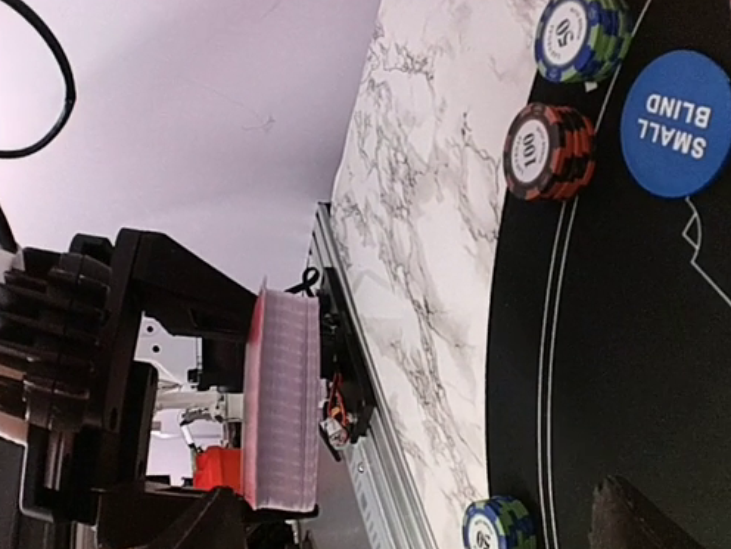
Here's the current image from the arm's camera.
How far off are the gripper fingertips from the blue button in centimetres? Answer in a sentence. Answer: Measured at the fingertips, my distance to the blue button is 13.7 cm.
